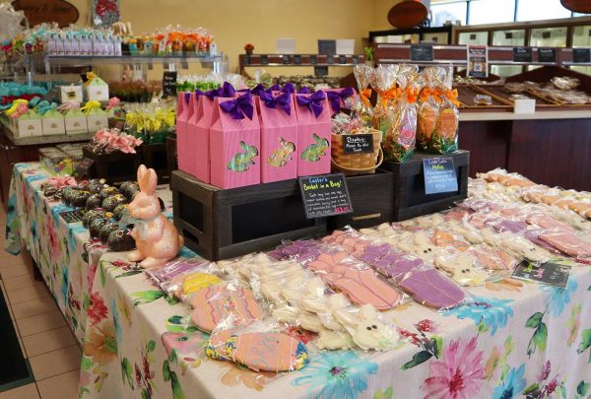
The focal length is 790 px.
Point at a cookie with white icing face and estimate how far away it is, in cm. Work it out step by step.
Position in the image: (462, 269)
Endpoints: (436, 257), (486, 280)
Apparent size = √((486 - 436)² + (280 - 257)²) = 55 px
Actual size ≈ 11.6 cm
Depth = focal length · actual size / apparent size = 790 · 11.6 / 55 = 166.6 cm
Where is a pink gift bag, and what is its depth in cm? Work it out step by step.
Position in the image: (234, 144)
Endpoints: (234, 99), (234, 187)
Apparent size = 187 - 99 = 88 px
Actual size ≈ 19.2 cm
Depth = focal length · actual size / apparent size = 790 · 19.2 / 88 = 172.4 cm
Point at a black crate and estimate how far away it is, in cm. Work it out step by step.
Position in the image: (238, 216)
Endpoints: (175, 214), (325, 220)
Apparent size = √((325 - 175)² + (220 - 214)²) = 150 px
Actual size ≈ 34.2 cm
Depth = focal length · actual size / apparent size = 790 · 34.2 / 150 = 180.1 cm
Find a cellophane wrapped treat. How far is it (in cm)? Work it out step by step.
Position in the image: (403, 116)
Endpoints: (397, 161), (410, 65)
Apparent size = √((410 - 397)² + (161 - 65)²) = 97 px
Actual size ≈ 24.7 cm
Depth = focal length · actual size / apparent size = 790 · 24.7 / 97 = 201.2 cm
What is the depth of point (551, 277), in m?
1.708
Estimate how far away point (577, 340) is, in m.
1.782
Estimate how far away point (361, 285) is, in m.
1.595
